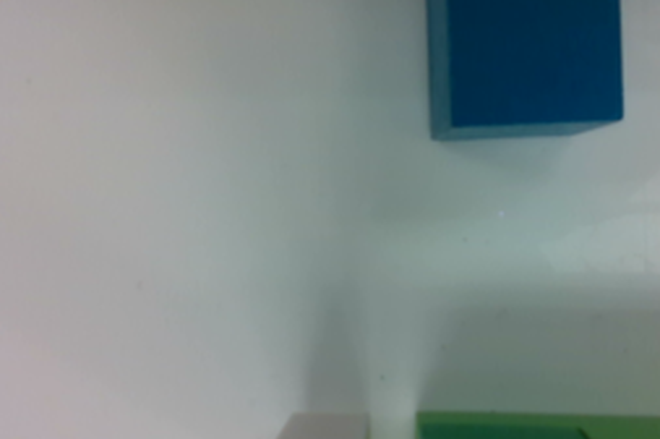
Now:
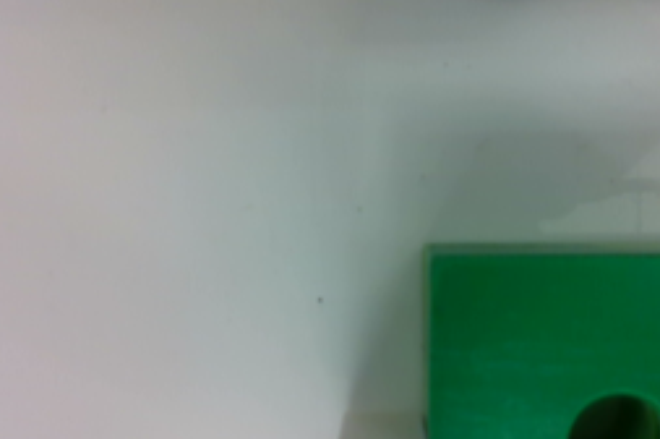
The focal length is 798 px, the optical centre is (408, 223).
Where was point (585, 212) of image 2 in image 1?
[599, 381]
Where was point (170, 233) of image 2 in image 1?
[199, 400]
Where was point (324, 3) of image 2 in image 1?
[350, 182]
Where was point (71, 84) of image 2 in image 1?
[108, 258]
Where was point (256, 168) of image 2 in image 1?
[283, 337]
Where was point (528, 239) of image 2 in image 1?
[544, 406]
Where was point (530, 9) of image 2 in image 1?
[546, 187]
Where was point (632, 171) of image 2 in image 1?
[644, 341]
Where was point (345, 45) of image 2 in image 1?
[370, 221]
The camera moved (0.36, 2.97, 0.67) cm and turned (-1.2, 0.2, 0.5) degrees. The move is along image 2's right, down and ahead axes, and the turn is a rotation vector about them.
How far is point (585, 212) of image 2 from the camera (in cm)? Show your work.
Match in image 1: (599, 381)
Lens distortion: small
Without the rotation = (599, 381) rotated by (1.2, -0.2, -0.5) degrees = (597, 362)
Parallax in y = 362 − 212 = 150 px
Pixels from centre = 362 − 223 = 139 px
Depth = (focal length × move down − pixels from centre × move ahead) / parallax = (798 × 2.97 − 139 × 0.67) / 150 = (2370.06 − 93.13) / 150 = 2276.93 / 150 = 15.2 cm
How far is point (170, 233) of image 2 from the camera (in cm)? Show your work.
Match in image 1: (199, 400)
Lens distortion: small
Without the rotation = (199, 400) rotated by (1.2, -0.2, -0.5) degrees = (198, 385)
Parallax in y = 385 − 233 = 152 px
Pixels from centre = 385 − 223 = 162 px
Depth = (focal length × move down − pixels from centre × move ahead) / parallax = (798 × 2.97 − 162 × 0.67) / 152 = (2370.06 − 108.54) / 152 = 2261.52 / 152 = 14.9 cm
